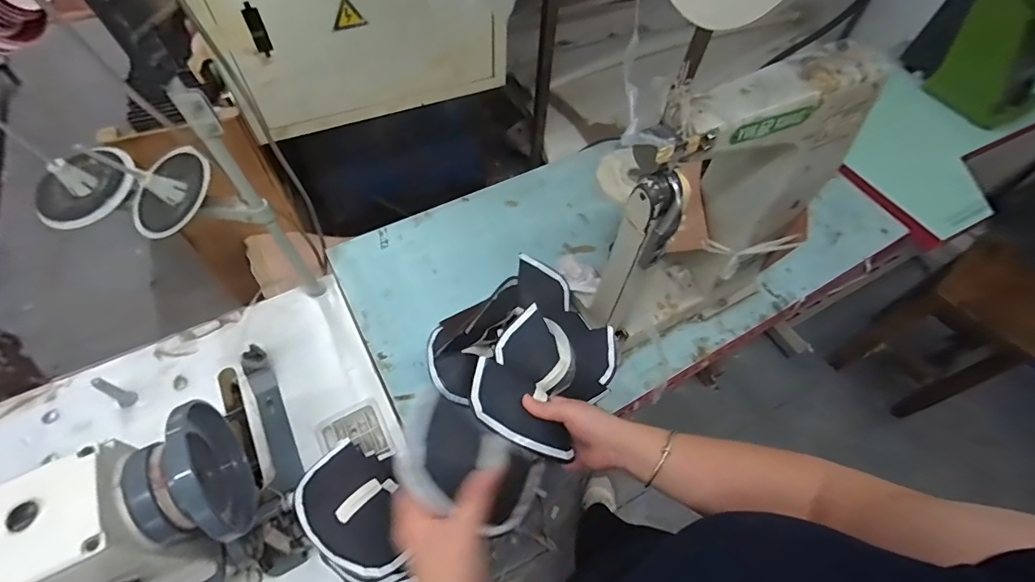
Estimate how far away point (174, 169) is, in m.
0.56
